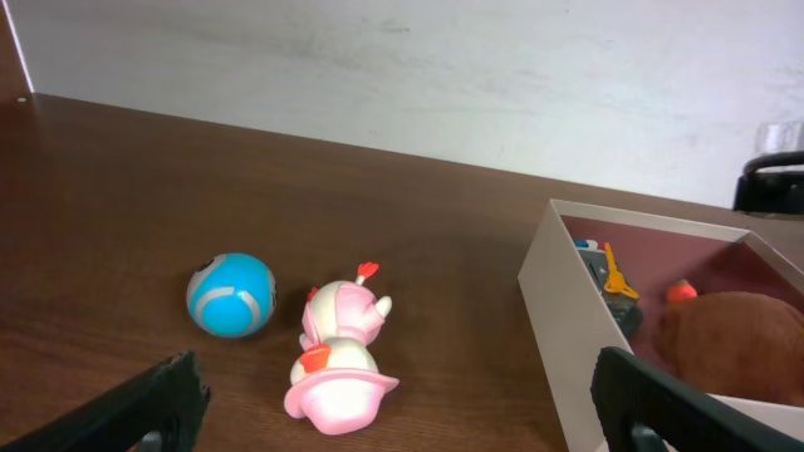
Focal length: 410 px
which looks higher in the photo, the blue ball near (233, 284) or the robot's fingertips The blue ball near (233, 284)
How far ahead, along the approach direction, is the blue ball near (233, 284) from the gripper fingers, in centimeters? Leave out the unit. 15.1
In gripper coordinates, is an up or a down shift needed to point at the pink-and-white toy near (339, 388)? down
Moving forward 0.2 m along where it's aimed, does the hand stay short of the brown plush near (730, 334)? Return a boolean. False
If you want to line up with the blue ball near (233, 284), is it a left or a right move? left
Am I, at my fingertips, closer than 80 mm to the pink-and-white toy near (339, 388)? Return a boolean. False
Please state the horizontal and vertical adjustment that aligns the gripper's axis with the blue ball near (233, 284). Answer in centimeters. left: 11.1, down: 7.8
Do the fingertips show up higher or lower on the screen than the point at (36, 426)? Higher
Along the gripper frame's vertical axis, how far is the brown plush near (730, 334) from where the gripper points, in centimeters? down: 12.9
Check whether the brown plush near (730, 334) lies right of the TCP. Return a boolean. True
